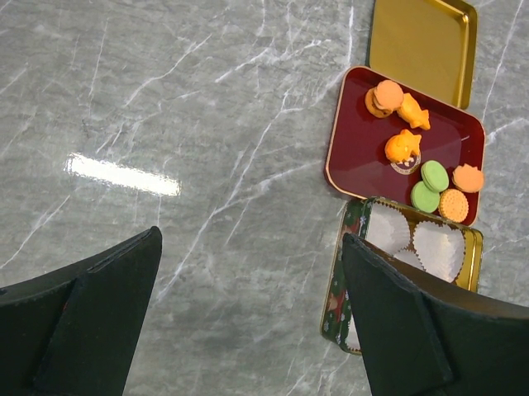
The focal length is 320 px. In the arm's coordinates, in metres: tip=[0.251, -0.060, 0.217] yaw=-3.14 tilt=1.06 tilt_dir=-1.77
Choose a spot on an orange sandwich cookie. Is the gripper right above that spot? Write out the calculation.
Orange sandwich cookie: at (455, 204)
Where the gripper would land: (193, 241)
Gap right in the picture ≈ 0.346 m
Gap up in the picture ≈ 0.056 m
Picture right, in the arm's axes = (cos(yaw), sin(yaw)) = (cos(-3.14), sin(-3.14)) = (-1.000, -0.002)
Picture up, in the arm's axes = (-sin(yaw), cos(yaw)) = (0.002, -1.000)
Move = gap right × picture right + gap up × picture up = 0.346 × (-1.000, -0.002) + 0.056 × (0.002, -1.000) = (-0.346, -0.057) m
Goal = tip + move = (0.251, -0.060) + (-0.346, -0.057) = (-0.095, -0.117) m
Distance to move = √((-0.346)² + (-0.057)²) = 0.351 m
Lined up (within 0.02 m)? 0.351 ≥ 0.02, so no
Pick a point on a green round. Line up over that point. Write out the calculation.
Green round: at (425, 200)
Where the gripper would land: (193, 241)
Gap right in the picture ≈ 0.298 m
Gap up in the picture ≈ 0.060 m
Picture right, in the arm's axes = (cos(yaw), sin(yaw)) = (cos(-3.14), sin(-3.14)) = (-1.000, -0.002)
Picture up, in the arm's axes = (-sin(yaw), cos(yaw)) = (0.002, -1.000)
Move = gap right × picture right + gap up × picture up = 0.298 × (-1.000, -0.002) + 0.060 × (0.002, -1.000) = (-0.298, -0.061) m
Goal = tip + move = (0.251, -0.060) + (-0.298, -0.061) = (-0.047, -0.121) m
Distance to move = √((-0.298)² + (-0.061)²) = 0.304 m
Lined up to begin with (within 0.02 m)? 0.304 ≥ 0.02, so no
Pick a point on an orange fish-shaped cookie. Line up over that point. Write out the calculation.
Orange fish-shaped cookie: at (410, 111)
Where the gripper would land: (193, 241)
Gap right in the picture ≈ 0.270 m
Gap up in the picture ≈ 0.175 m
Picture right, in the arm's axes = (cos(yaw), sin(yaw)) = (cos(-3.14), sin(-3.14)) = (-1.000, -0.002)
Picture up, in the arm's axes = (-sin(yaw), cos(yaw)) = (0.002, -1.000)
Move = gap right × picture right + gap up × picture up = 0.270 × (-1.000, -0.002) + 0.175 × (0.002, -1.000) = (-0.270, -0.176) m
Goal = tip + move = (0.251, -0.060) + (-0.270, -0.176) = (-0.019, -0.236) m
Distance to move = √((-0.270)² + (-0.176)²) = 0.322 m
Lined up to begin with (within 0.02 m)? 0.322 ≥ 0.02, so no
